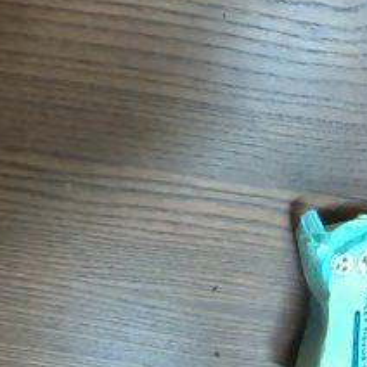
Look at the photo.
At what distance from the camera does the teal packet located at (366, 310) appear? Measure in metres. 0.296 metres.
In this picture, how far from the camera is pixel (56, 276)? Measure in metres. 0.314 metres.
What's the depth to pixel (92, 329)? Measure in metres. 0.324 metres.
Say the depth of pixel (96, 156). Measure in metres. 0.293 metres.
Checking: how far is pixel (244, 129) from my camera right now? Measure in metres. 0.290 metres.
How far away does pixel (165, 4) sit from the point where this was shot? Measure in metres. 0.270 metres.
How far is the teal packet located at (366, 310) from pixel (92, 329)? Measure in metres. 0.151 metres.
